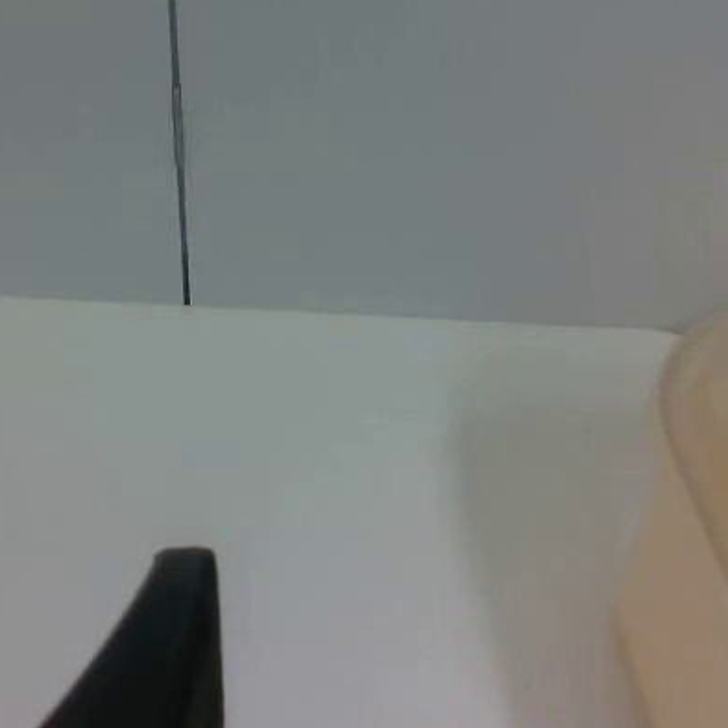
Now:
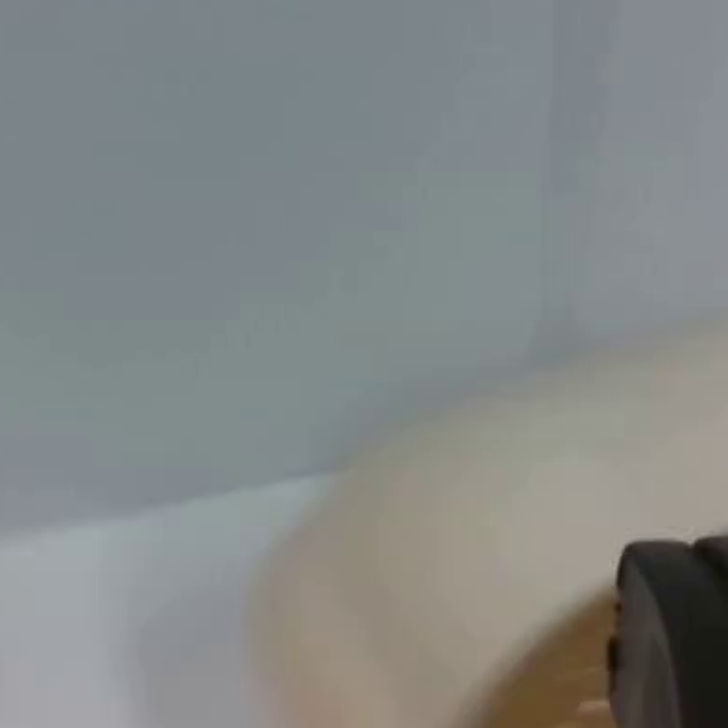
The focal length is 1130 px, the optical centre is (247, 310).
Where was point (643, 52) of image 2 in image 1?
out of view
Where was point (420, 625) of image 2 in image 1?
out of view
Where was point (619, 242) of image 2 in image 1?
out of view
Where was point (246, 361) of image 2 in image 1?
[671, 215]
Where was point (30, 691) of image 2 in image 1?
[397, 456]
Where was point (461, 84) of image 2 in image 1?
out of view
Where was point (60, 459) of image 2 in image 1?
[459, 266]
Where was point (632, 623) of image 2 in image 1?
on the gripper
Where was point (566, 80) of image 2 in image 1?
out of view
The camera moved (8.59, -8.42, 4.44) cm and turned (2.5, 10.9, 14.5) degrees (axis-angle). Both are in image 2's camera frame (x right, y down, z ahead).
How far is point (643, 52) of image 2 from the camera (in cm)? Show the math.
In image 1: out of view, so can't triangulate
Estimated depth ~ 47.9 cm
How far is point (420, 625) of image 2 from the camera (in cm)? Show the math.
In image 1: out of view, so can't triangulate
Estimated depth ~ 31.1 cm
